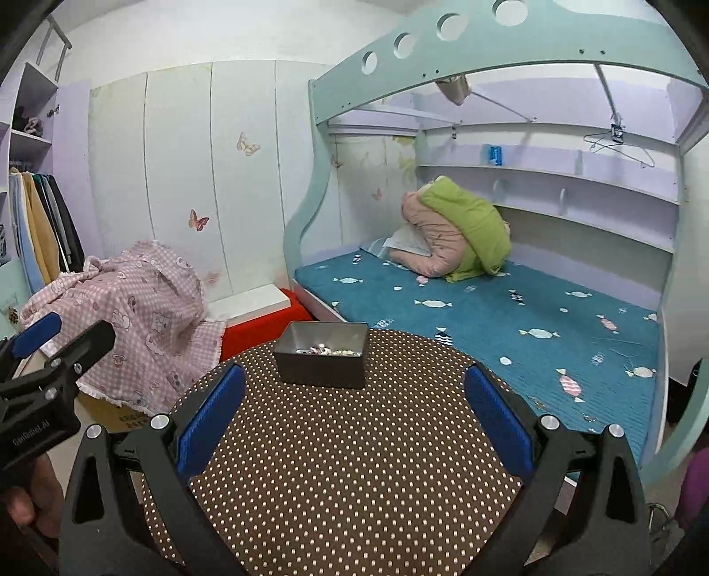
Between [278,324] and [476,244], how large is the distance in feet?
3.69

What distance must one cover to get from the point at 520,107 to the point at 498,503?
185.2cm

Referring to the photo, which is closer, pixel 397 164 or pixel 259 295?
pixel 259 295

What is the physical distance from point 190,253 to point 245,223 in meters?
0.38

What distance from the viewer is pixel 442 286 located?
1371 millimetres

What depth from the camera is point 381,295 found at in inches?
52.38

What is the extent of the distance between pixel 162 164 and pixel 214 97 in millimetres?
479

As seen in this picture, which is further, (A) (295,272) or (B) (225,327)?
(A) (295,272)

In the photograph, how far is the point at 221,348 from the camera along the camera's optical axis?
124.0cm

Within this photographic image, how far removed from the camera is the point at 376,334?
55.0 centimetres

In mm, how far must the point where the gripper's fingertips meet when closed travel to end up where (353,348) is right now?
366

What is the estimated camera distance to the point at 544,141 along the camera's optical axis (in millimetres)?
1152

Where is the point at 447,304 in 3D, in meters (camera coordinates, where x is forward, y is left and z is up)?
(1.199, -0.426, -0.073)

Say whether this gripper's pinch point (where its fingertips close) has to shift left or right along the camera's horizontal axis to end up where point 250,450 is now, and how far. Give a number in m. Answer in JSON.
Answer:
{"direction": "left", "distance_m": 0.142}

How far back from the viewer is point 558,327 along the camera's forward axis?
2.968ft

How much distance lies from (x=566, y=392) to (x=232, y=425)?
2.869 feet

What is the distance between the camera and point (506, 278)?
139.7cm

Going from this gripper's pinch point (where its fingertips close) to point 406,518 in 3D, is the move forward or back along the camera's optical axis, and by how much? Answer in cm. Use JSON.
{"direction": "forward", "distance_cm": 8.2}

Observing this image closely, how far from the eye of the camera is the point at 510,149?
1.35 metres

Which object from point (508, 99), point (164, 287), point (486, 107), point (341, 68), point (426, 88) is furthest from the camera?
point (426, 88)

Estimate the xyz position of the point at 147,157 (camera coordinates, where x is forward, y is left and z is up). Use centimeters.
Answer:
(103.3, 111.5, 70.8)

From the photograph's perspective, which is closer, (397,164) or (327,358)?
(327,358)

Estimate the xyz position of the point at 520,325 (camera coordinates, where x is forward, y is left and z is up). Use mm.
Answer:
(972, -683, -151)

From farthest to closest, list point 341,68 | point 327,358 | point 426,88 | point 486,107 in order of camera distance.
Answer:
point 426,88
point 486,107
point 341,68
point 327,358

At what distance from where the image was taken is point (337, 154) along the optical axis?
1644 millimetres

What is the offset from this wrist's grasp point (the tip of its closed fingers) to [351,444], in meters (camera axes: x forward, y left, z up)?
(0.188, 0.005, -0.167)

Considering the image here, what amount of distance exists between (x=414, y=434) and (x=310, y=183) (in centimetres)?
158.7
